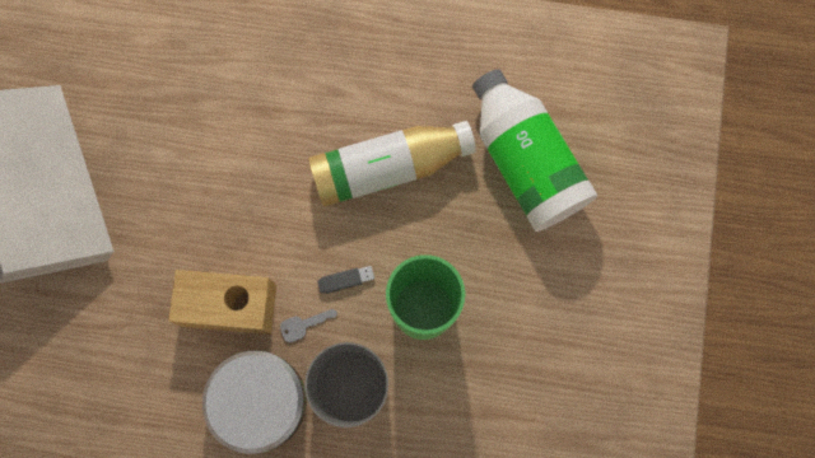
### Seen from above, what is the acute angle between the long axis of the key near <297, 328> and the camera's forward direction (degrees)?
69 deg

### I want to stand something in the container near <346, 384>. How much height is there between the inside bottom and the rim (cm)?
5.5 cm

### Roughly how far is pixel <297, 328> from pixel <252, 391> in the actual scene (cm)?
7.1 cm

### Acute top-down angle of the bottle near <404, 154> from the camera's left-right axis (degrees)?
17 deg

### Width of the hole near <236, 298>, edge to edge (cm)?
2.2 cm

